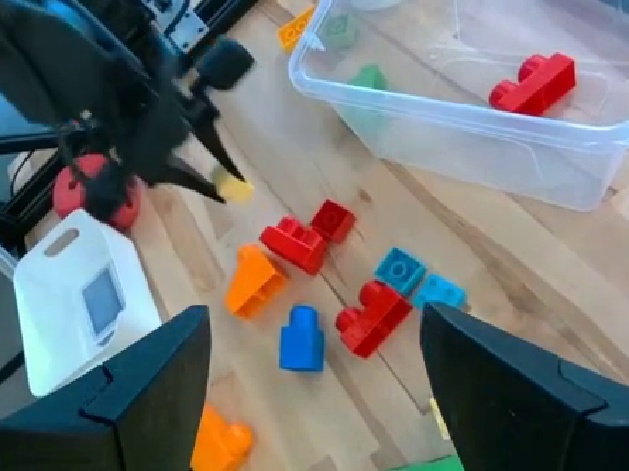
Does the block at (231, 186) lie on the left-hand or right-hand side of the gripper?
Left
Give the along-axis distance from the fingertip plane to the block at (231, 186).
339 mm
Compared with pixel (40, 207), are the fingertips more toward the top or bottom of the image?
Bottom
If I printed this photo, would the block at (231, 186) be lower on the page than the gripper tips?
No
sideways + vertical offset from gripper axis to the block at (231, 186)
Left by 58 mm, then down by 40 mm
